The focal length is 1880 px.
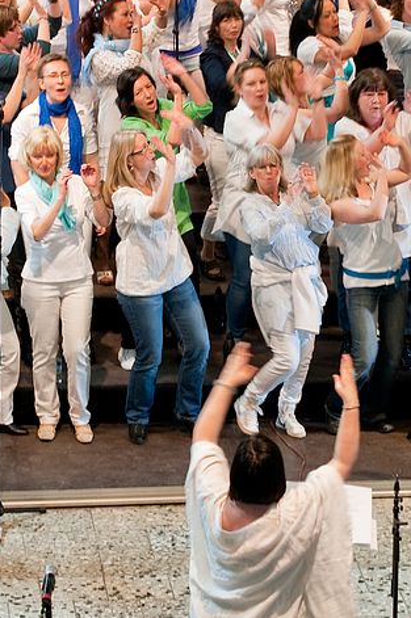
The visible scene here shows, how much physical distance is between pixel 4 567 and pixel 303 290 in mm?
1998

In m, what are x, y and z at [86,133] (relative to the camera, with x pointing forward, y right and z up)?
(9.80, -0.62, 0.92)

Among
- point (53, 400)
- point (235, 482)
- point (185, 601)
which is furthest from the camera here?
point (53, 400)

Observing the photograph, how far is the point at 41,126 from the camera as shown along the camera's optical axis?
8.66 meters

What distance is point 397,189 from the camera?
8799 millimetres

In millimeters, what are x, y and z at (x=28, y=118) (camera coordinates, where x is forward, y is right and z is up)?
(8865, -835, 897)

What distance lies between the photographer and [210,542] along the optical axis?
216 inches

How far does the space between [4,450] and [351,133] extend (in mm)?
2209

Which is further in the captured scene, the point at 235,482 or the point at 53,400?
the point at 53,400

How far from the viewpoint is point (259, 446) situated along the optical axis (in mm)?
5344

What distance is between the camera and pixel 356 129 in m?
8.94

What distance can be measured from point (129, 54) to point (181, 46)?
608 millimetres

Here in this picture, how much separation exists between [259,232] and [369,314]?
725 millimetres

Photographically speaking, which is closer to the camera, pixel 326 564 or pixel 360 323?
pixel 326 564

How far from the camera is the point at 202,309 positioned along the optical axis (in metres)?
9.76

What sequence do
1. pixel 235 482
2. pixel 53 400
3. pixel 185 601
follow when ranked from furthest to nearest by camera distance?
pixel 53 400 > pixel 185 601 > pixel 235 482

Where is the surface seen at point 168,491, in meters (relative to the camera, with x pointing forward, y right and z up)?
(8.31, -0.16, -0.80)

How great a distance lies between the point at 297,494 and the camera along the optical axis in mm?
5461

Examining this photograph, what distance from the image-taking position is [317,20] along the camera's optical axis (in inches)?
376

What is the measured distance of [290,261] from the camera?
28.4ft

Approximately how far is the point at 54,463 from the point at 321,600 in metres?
3.24

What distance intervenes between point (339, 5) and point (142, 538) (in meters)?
3.43

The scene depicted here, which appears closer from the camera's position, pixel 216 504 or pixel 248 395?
pixel 216 504
